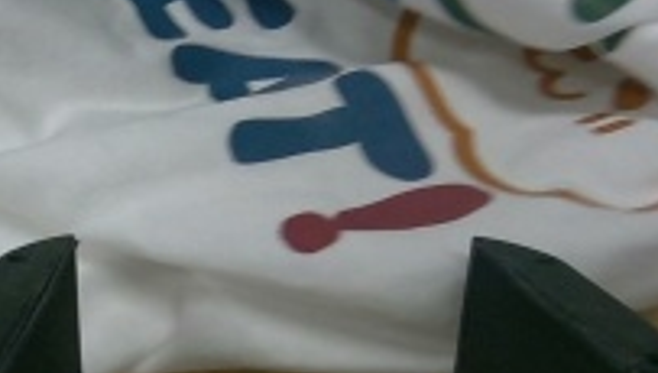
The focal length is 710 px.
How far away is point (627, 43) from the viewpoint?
0.364 feet

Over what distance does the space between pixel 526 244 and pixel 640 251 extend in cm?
1.5

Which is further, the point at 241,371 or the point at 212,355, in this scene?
the point at 241,371

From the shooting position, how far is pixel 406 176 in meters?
0.106

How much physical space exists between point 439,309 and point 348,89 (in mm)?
41

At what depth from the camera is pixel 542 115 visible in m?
0.117

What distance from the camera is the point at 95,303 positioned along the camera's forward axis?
0.096 metres

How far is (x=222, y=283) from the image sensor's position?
0.316 ft

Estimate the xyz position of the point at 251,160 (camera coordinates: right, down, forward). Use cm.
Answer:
(-1.2, -0.4, 10.7)

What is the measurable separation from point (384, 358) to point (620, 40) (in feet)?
0.188

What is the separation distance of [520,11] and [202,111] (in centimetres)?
5.1

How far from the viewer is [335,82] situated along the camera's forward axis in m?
0.120

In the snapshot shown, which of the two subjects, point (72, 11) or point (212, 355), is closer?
point (212, 355)

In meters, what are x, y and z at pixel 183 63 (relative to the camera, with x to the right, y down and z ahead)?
(-0.027, -0.023, 0.130)

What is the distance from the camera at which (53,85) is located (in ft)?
0.390

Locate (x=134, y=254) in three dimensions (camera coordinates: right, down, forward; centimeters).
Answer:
(-2.8, 1.0, 9.7)

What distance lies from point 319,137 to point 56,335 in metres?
0.052

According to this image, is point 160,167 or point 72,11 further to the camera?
point 72,11

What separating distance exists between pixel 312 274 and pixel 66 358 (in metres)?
0.034

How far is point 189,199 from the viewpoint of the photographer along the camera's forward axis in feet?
0.328

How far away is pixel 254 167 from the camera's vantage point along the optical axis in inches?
4.17
